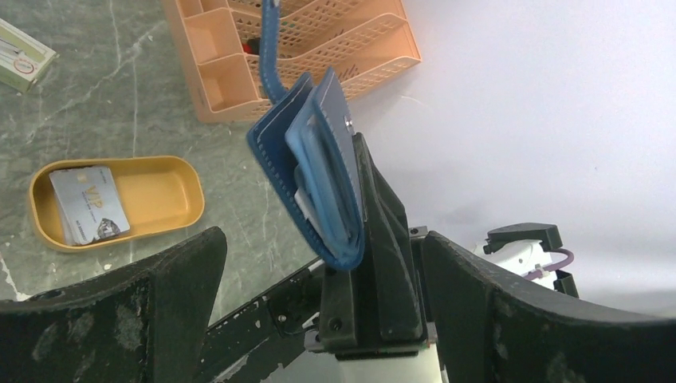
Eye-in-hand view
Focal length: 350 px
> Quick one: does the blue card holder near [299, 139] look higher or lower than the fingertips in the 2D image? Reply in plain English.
The blue card holder near [299, 139] is higher in the 2D image.
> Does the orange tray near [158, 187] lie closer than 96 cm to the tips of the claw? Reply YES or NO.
YES
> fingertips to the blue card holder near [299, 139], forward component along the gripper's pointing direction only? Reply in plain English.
The forward distance from the fingertips along the gripper's axis to the blue card holder near [299, 139] is 1.7 cm.
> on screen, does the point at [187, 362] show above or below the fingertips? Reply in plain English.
The point at [187, 362] appears below the fingertips in the picture.
